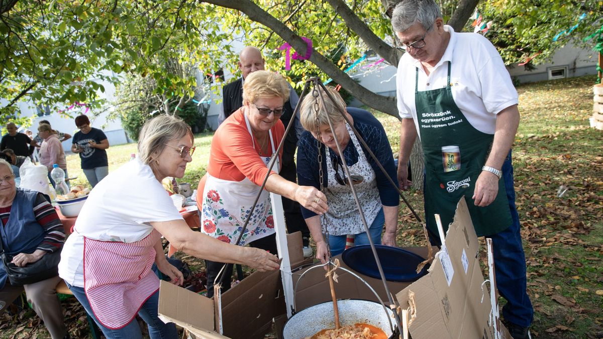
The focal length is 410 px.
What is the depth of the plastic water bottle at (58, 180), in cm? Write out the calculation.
Opposite edges: (55, 163), (64, 196)
Actual size ≈ 33.6 cm
Size in the image = sqrt((64 - 55)^2 + (196 - 163)^2) = 34 px
Distance from the camera = focal length * actual size / size in the image = 410 * 33.6 / 34 = 405.2 cm
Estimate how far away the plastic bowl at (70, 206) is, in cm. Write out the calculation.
Opposite edges: (56, 202), (87, 197)
Actual size ≈ 26.8 cm
Size in the image = sqrt((87 - 56)^2 + (202 - 197)^2) = 31 px
Distance from the camera = focal length * actual size / size in the image = 410 * 26.8 / 31 = 354.5 cm
